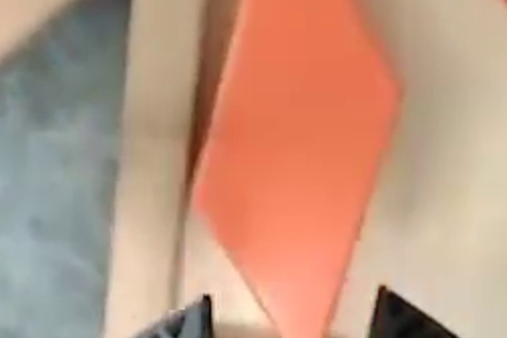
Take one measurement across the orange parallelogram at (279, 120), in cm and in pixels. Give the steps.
Real size ≈ 2.6 cm
Endpoints: (214, 104), (386, 148)
Apparent size = sqrt((386 - 214)^2 + (148 - 104)^2) = 178 px
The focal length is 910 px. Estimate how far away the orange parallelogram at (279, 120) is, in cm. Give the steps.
Depth = focal length * real size / apparent size = 910 * 2.6 / 178 = 13.3 cm
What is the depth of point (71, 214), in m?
0.15
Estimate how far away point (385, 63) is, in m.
0.13
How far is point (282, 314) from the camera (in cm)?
14.1
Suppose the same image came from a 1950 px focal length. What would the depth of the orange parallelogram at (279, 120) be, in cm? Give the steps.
Depth = focal length * real size / apparent size = 1950 * 2.6 / 178 = 28.5 cm
